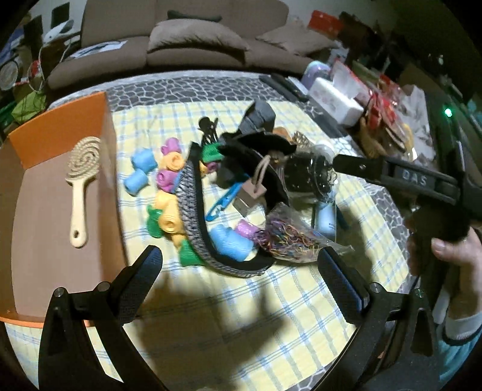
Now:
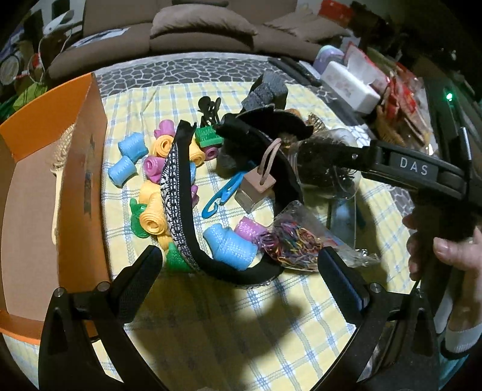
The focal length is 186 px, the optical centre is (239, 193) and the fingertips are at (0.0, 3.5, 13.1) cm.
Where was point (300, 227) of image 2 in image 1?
[286, 224]
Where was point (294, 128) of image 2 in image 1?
[281, 146]
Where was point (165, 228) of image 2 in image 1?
[181, 227]
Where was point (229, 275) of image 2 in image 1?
[231, 265]
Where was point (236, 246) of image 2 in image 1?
[236, 242]
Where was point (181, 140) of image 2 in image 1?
[194, 158]
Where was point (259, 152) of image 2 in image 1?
[253, 167]
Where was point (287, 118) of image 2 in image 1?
[275, 139]
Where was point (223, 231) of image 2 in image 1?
[225, 231]
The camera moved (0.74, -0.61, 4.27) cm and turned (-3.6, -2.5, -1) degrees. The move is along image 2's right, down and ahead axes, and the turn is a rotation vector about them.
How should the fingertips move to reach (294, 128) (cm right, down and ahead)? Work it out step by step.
In image 1: (281, 146)
Lens distortion: small
Corrected for the turn = (281, 146) rotated by (3.6, 2.5, 1) degrees = (291, 134)
Shift in y = 134 - 128 = 6 px, too small to triangulate
Estimated depth: about 16.9 cm
Right of the camera: about 5.3 cm
Down from the camera: about -6.4 cm
From the fingertips = (right, down, depth) - fingertips = (5.3, -6.4, 16.9) - (0.0, 3.5, 13.1) = (5.3, -9.9, 3.8) cm
Between the fingers? no
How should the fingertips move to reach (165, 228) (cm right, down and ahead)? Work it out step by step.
In image 1: (181, 227)
Lens distortion: small
Corrected for the turn = (181, 227) rotated by (3.6, 2.5, 1) degrees = (190, 214)
Shift in x = 190 - 165 = 25 px
Pixels from centre = 190 - 239 = -49 px
Depth = (focal length * move right - pixels from centre * move ahead) / shift = (186 * 0.74 - (-49) * 4.27) / 25 = (137.64 - (-209.23)) / 25 = 346.87 / 25 = 13.9 cm
Right of the camera: about -5.9 cm
Down from the camera: about 2.8 cm
From the fingertips = (right, down, depth) - fingertips = (-5.9, 2.8, 13.9) - (0.0, 3.5, 13.1) = (-5.9, -0.7, 0.8) cm
Between the fingers? no
